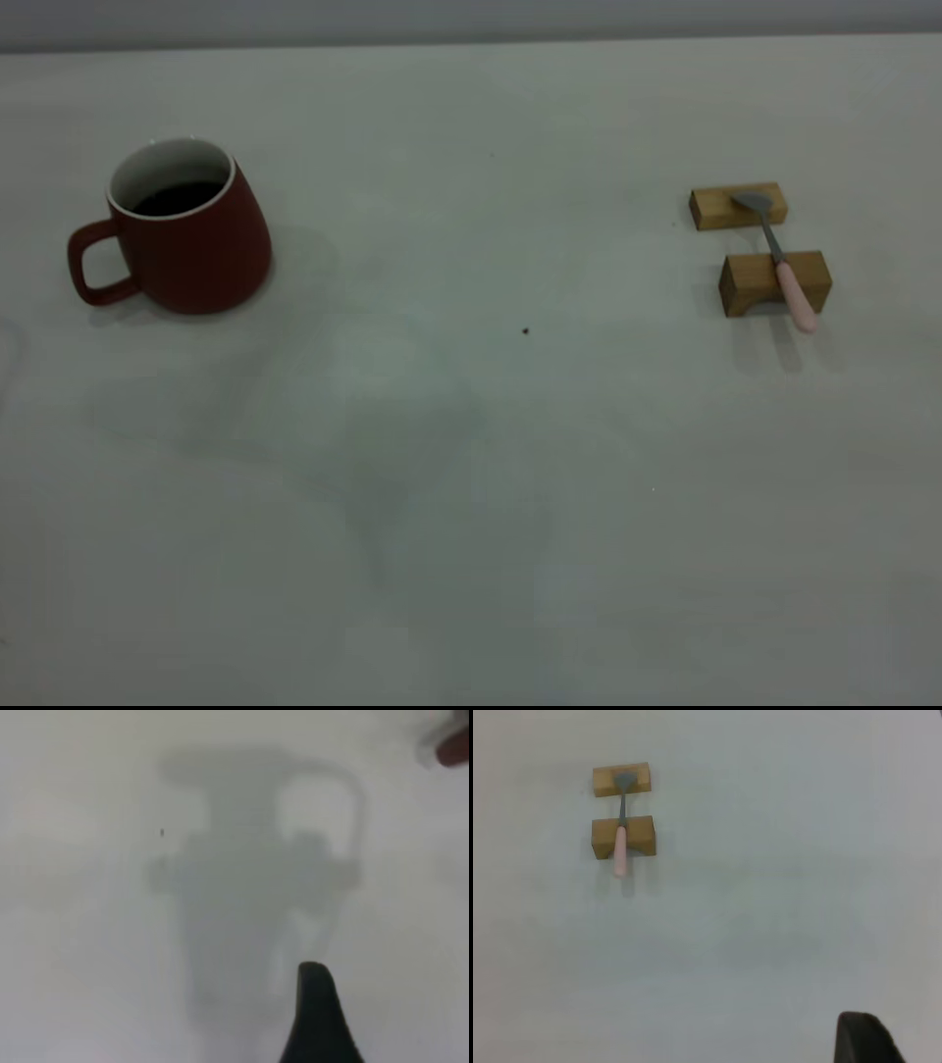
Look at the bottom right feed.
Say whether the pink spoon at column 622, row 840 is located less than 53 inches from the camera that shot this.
yes

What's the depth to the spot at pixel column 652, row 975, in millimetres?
524

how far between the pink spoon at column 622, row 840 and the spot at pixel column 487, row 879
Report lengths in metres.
0.149

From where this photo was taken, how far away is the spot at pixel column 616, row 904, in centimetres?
56.4

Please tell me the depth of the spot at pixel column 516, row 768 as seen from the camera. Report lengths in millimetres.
654

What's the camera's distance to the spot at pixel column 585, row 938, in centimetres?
54.4

